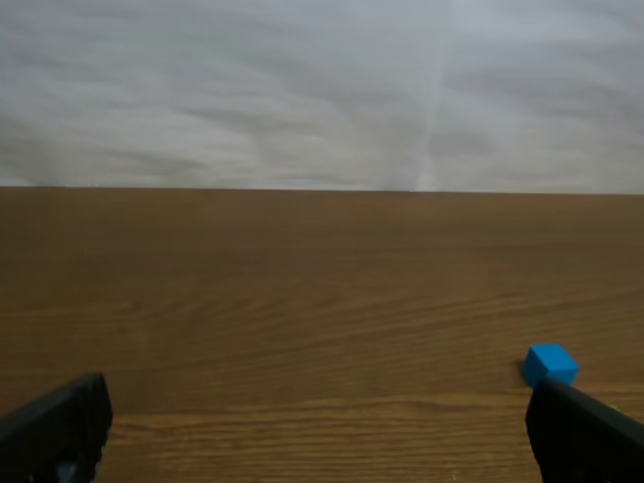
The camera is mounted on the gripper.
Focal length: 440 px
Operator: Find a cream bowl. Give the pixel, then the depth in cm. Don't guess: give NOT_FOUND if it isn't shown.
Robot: NOT_FOUND
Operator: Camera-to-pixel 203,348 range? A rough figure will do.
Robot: approximately 35 centimeters
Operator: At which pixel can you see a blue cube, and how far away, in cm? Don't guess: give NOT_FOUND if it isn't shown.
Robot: 550,362, 33 centimeters
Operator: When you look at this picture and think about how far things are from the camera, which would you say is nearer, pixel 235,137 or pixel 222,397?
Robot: pixel 222,397
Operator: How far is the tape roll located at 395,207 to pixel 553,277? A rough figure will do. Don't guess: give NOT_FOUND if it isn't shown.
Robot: NOT_FOUND
